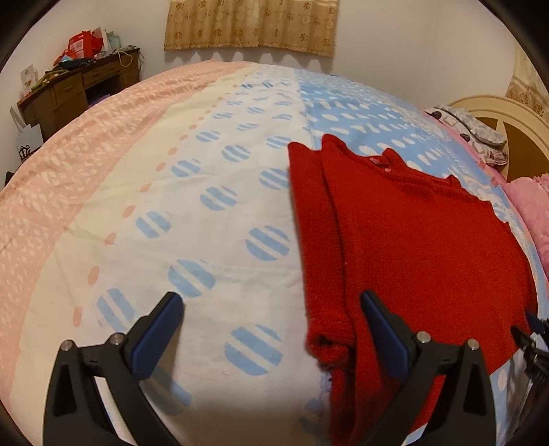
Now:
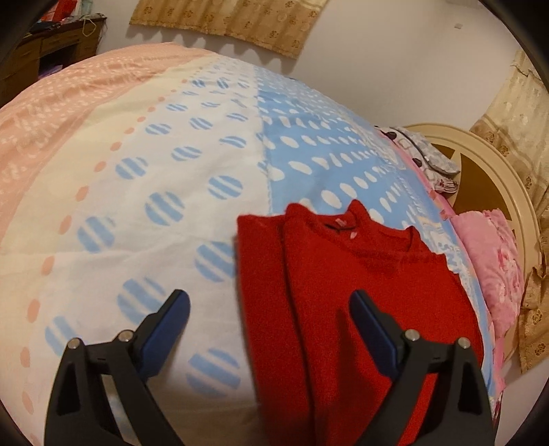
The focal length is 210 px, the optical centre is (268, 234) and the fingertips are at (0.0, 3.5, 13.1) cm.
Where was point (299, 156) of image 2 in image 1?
[339, 125]
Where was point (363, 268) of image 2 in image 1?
[396, 189]
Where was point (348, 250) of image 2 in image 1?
[380, 174]
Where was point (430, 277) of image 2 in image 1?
[473, 215]
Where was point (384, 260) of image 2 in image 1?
[418, 185]
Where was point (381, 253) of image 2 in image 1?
[413, 179]
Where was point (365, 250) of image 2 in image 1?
[398, 175]
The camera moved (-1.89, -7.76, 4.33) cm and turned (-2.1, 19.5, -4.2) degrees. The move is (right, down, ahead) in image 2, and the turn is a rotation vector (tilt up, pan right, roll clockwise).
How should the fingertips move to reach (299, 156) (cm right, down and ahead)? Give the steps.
Match in image 1: (339, 125)
Lens distortion: too large to triangulate
Estimated depth: about 26.6 cm
Right of the camera: about 4.2 cm
Down from the camera: about -10.4 cm
Offset = (right, down, depth) - fingertips = (4.2, -10.4, 26.6) - (0.0, 3.5, 13.1) = (4.2, -13.9, 13.5) cm
Between the fingers? no
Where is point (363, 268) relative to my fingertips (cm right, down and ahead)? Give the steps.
Match in image 1: (396, 189)
Lens distortion: too large to triangulate
Estimated depth: about 17.2 cm
Right of the camera: about 8.5 cm
Down from the camera: about 3.1 cm
Offset = (right, down, depth) - fingertips = (8.5, 3.1, 17.2) - (0.0, 3.5, 13.1) = (8.5, -0.4, 4.1) cm
Between the fingers? no
